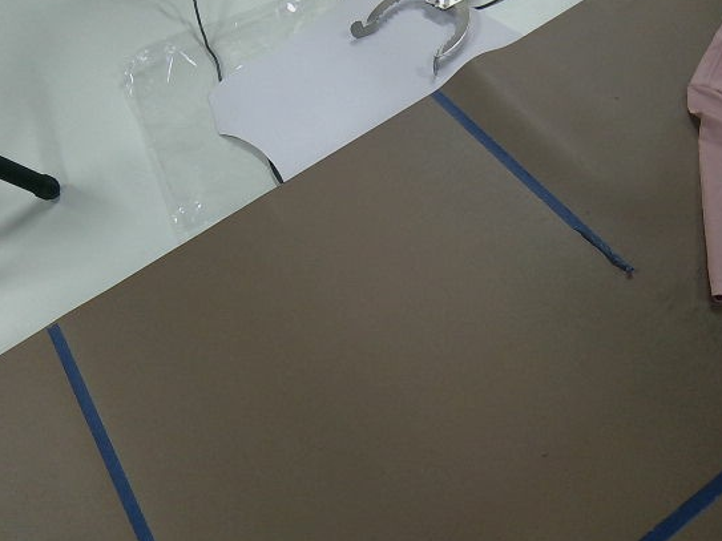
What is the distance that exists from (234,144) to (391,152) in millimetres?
248

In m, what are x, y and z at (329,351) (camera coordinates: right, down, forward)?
(-0.025, 0.063, 0.482)

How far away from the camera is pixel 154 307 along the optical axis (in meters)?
0.53

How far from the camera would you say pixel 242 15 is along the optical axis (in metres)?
0.85

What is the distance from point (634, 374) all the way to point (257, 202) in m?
0.34

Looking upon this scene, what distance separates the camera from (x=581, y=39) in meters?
0.60

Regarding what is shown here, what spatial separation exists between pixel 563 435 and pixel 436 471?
9.2 cm

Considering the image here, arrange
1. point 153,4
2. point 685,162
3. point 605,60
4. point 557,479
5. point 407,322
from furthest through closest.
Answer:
point 153,4 > point 605,60 > point 685,162 > point 407,322 > point 557,479

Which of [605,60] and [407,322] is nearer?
[407,322]

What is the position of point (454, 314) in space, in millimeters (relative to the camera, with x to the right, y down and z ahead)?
(73, 34, 481)

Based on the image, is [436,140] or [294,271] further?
[436,140]

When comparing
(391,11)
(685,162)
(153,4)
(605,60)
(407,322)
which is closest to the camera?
(407,322)

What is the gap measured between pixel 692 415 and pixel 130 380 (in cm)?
41.9

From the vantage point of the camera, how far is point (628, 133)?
0.54 meters

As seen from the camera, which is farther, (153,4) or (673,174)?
(153,4)

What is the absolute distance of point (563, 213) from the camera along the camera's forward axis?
0.51 meters

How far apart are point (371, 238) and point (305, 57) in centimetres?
36.5

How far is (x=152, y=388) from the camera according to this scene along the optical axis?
0.49m

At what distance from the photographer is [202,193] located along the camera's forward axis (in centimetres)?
70.8

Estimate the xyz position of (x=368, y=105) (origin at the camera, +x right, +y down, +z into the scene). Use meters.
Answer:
(0.010, -0.194, 0.735)

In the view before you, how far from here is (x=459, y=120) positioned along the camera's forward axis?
1.885 feet

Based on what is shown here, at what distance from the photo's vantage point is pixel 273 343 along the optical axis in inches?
19.39

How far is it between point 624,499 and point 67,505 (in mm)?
393
